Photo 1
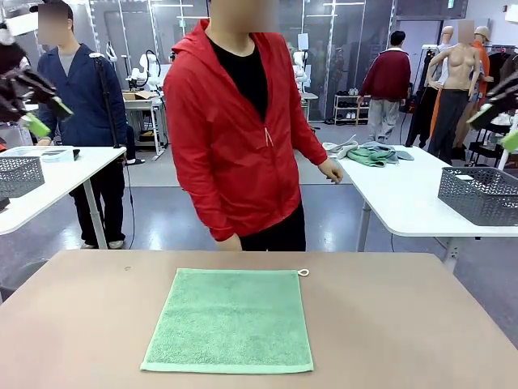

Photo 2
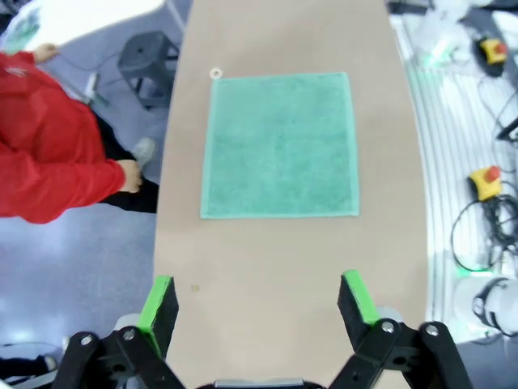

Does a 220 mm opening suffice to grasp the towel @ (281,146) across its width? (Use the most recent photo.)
nope
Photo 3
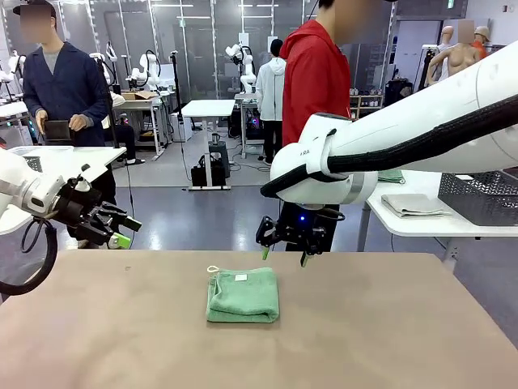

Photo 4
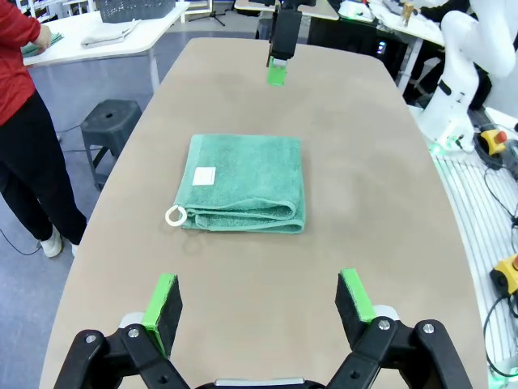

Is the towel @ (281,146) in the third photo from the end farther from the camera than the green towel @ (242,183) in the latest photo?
yep
